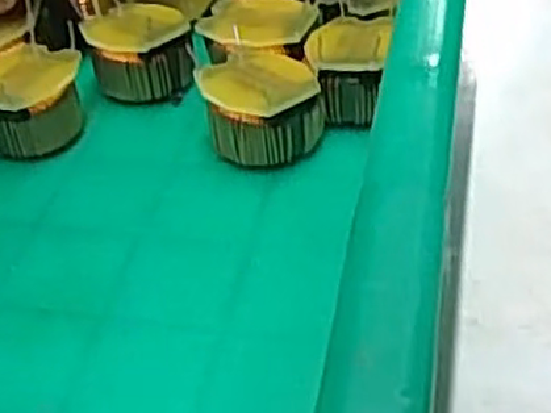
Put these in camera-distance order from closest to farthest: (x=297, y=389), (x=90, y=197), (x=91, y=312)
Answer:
(x=297, y=389), (x=91, y=312), (x=90, y=197)

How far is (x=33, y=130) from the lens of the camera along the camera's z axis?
23.4 cm

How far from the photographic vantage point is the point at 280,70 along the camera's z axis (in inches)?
9.10

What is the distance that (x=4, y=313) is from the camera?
19.6 cm

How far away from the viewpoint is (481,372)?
17.9 cm

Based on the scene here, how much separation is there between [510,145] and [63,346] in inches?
4.79

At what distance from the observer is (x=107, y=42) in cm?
25.1

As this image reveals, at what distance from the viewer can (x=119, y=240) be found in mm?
213

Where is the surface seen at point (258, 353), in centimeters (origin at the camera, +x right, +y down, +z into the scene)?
(-0.3, 2.9, 18.3)

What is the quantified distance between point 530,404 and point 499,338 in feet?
0.06

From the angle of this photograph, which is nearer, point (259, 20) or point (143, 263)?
point (143, 263)

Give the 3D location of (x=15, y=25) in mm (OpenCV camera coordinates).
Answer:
(-72, -50, 254)

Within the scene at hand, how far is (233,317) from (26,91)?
8.5cm

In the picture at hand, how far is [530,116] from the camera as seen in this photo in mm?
248

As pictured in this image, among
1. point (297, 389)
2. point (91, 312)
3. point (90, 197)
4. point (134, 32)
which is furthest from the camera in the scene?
point (134, 32)

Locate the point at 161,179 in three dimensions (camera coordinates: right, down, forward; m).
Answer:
(-0.029, -0.007, 0.231)

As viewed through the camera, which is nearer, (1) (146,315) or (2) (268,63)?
(1) (146,315)

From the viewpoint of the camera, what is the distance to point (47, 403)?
0.18 metres

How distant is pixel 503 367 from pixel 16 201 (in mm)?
121

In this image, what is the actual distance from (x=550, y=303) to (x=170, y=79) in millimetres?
120

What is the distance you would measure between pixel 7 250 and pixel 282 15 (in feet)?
0.32

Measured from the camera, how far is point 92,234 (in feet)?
0.71

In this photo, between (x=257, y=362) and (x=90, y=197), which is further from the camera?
(x=90, y=197)
